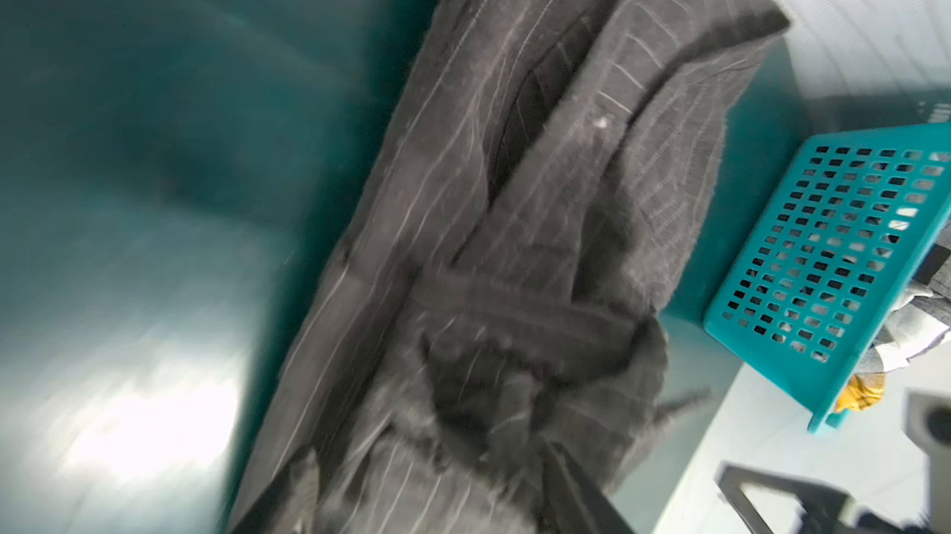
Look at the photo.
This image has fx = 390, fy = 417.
Which is true of the blue basket @ x=870, y=190 compared with the cloth @ x=482, y=339: it is farther from the camera, or it is closer to the camera?
=> farther
which way from the jaws is the blue basket @ x=870, y=190 in the image, right or left?
=> right
Would a person carrying the cloth @ x=482, y=339 over to the blue basket @ x=870, y=190 have to move it toward the right or the left side of the photo?
=> right
If the blue basket @ x=870, y=190 is your reference, is the cloth @ x=482, y=339 up or down in this image?
=> down
